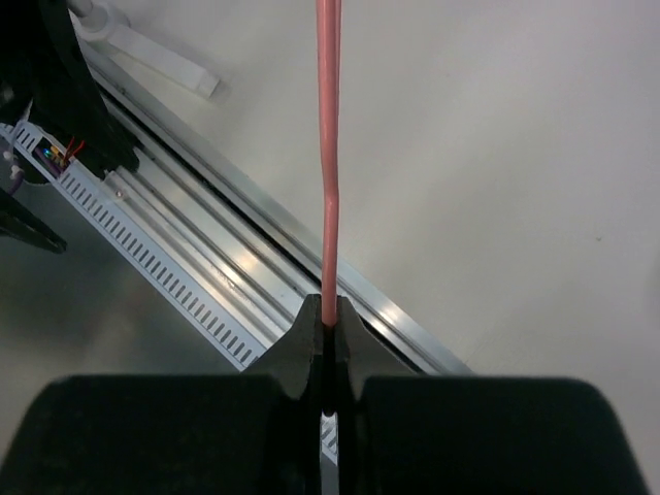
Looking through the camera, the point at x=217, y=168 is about 48.0cm away.
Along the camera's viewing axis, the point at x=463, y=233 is 43.1cm out.
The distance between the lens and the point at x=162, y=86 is 49.9cm.
